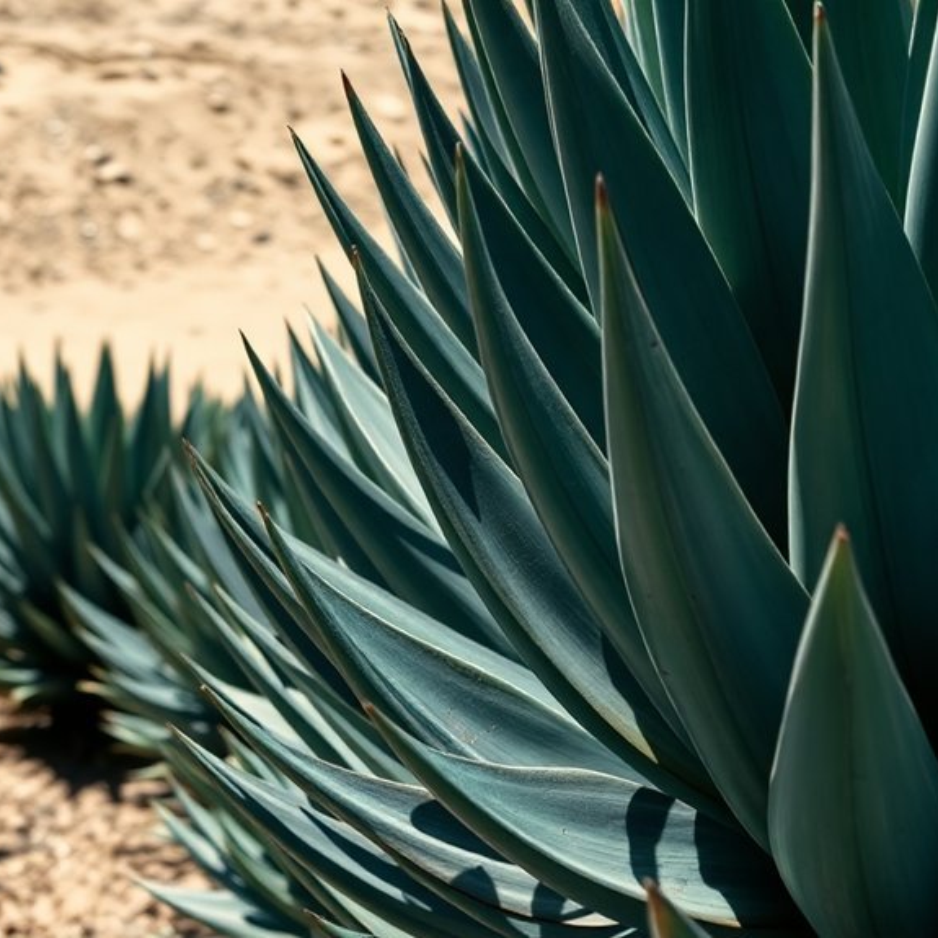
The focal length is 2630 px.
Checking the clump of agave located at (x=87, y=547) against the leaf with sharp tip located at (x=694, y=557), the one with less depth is the leaf with sharp tip.
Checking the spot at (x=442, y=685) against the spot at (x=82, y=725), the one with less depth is the spot at (x=442, y=685).
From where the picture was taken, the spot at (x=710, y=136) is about 1.49 m away.
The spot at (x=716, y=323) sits 1.47 m from the camera.
